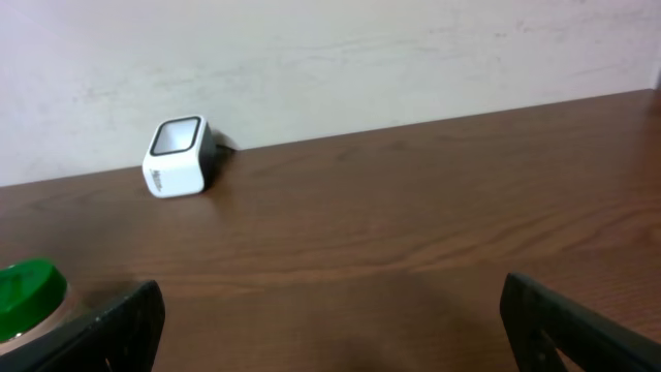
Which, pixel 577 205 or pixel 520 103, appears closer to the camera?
pixel 577 205

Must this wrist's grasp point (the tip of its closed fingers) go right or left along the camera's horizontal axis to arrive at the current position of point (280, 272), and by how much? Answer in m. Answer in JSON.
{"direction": "left", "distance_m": 0.047}

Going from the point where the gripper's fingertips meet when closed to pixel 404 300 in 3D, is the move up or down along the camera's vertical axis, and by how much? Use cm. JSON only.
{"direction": "down", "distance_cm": 6.3}

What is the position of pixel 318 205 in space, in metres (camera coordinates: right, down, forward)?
(-0.011, 0.026, 0.425)

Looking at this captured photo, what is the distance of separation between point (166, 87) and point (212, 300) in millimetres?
397

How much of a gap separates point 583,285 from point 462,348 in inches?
4.58

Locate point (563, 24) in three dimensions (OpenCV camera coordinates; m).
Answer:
(0.361, -0.245, 0.507)

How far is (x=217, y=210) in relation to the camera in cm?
45.5

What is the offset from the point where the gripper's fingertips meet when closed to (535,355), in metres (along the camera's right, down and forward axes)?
(0.050, 0.006, -0.015)

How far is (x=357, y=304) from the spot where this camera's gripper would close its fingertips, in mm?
207

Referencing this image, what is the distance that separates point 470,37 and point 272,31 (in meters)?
0.31

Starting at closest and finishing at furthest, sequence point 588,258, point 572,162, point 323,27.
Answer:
point 588,258
point 572,162
point 323,27

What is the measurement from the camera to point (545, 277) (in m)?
0.28

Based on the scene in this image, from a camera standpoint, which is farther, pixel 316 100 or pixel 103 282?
pixel 316 100

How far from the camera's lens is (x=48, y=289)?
0.826ft

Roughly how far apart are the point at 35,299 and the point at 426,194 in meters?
0.38

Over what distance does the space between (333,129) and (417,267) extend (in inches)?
13.48

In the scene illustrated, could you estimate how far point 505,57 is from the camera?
533 mm

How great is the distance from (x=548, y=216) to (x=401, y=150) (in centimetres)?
22.4

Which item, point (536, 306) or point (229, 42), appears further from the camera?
point (229, 42)

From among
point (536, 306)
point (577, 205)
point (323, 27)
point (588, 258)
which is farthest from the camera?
point (323, 27)

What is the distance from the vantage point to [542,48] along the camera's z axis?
52.5cm

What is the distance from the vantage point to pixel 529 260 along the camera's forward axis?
0.967 ft

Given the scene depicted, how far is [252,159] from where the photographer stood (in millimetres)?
571

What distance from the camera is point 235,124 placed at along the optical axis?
592 mm

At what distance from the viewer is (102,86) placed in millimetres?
559

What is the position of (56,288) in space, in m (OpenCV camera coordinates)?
(-0.211, 0.081, 0.258)
